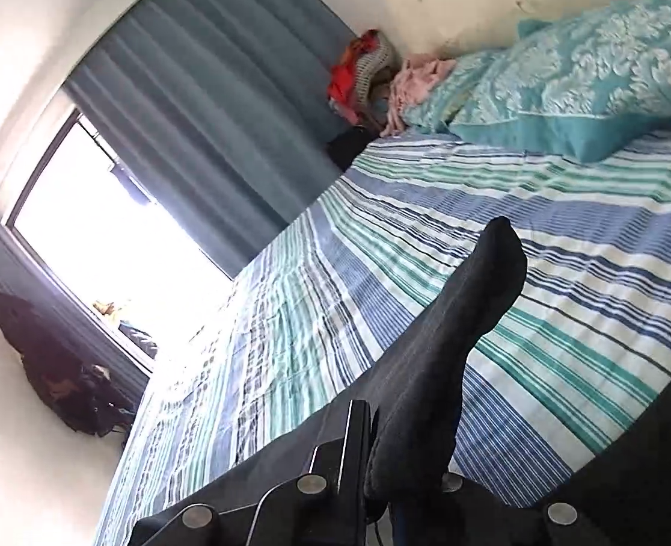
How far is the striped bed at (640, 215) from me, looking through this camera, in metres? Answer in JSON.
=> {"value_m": 0.238}
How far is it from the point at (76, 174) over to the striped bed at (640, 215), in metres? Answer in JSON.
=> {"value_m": 3.651}
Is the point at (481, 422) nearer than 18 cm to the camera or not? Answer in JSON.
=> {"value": false}
